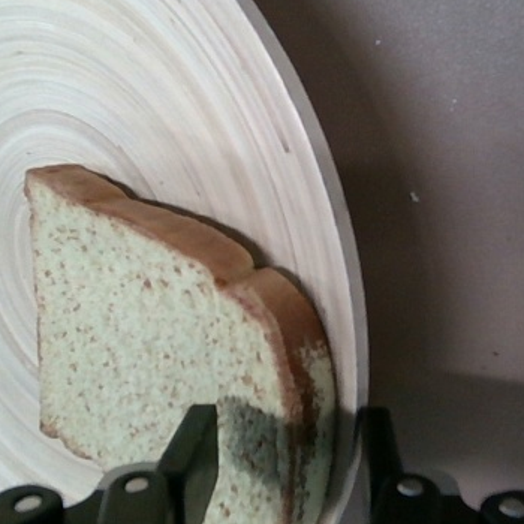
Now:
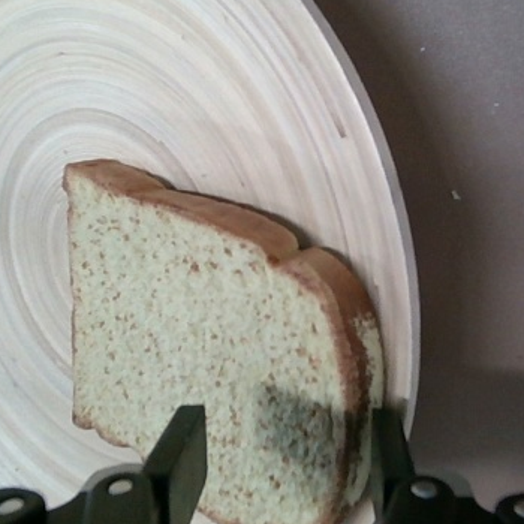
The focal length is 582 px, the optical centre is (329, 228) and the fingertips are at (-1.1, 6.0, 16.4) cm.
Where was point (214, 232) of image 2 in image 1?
[165, 250]
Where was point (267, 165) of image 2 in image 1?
[219, 175]
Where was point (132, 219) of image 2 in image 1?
[89, 230]
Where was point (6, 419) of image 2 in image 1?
out of view
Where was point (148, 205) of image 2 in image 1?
[104, 217]
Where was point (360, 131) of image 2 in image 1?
[301, 146]
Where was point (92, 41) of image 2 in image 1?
[48, 40]
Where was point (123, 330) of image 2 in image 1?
[83, 342]
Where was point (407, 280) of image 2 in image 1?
[352, 305]
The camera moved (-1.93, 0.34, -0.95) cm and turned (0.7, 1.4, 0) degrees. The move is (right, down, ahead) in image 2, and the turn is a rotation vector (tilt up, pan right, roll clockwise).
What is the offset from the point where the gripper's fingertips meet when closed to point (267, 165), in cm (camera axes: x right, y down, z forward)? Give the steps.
In image 1: (219, 175)
Lens distortion: small
With the camera's turn undone = (219, 175) rotated by (-0.7, -1.4, 0) degrees = (204, 182)
Shift in x = 204 - 267 = -63 px
Pixels from centre = 204 - 329 = -125 px
Depth = (focal length * move right - pixels from centre * move ahead) / shift = (582 * (-1.93) - (-125) * (-0.95)) / (-63) = (-1123.26 - 118.75) / (-63) = -1242.01 / (-63) = 19.7 cm
Right of the camera = (x - centre x) * depth / focal length = (267 - 329) * 19.7 / 582 = -2.1 cm
Down from the camera = (y - centre y) * depth / focal length = (165 - 228) * 19.7 / 582 = -2.1 cm
Offset = (right, down, depth) - fingertips = (-2.1, -2.1, 19.7) - (-1.1, 6.0, 16.4) = (-1.0, -8.1, 3.3) cm
Between the fingers? no
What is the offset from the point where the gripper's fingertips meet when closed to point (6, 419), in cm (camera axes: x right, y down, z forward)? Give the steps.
In image 1: out of view, so can't triangulate
Depth by eye: about 29.5 cm
Right of the camera: about -16.6 cm
Down from the camera: about 9.8 cm
Offset = (right, down, depth) - fingertips = (-16.6, 9.8, 29.5) - (-1.1, 6.0, 16.4) = (-15.5, 3.8, 13.1) cm
Between the fingers? no
